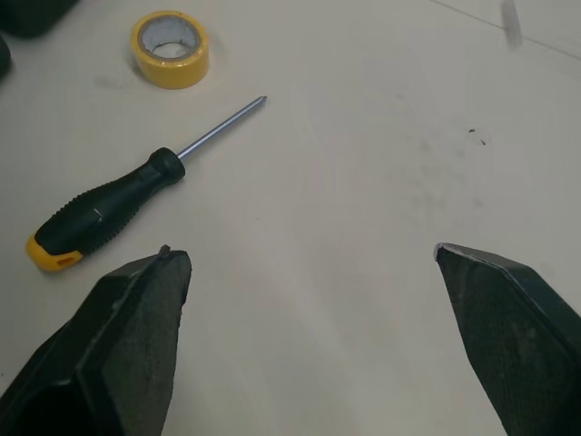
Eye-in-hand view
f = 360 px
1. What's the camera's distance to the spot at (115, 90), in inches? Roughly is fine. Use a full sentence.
Measured from the camera, the spot at (115, 90) is 8 inches away.
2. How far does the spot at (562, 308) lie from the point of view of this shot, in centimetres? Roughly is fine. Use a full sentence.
The camera is separated from the spot at (562, 308) by 6 centimetres.
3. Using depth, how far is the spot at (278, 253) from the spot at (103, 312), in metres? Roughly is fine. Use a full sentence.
The 3D distance between the spot at (278, 253) and the spot at (103, 312) comes to 0.13 metres.
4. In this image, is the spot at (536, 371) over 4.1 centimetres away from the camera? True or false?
true
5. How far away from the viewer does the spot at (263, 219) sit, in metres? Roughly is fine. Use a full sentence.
In camera coordinates, the spot at (263, 219) has a depth of 0.19 metres.
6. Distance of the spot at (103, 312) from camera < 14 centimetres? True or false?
true
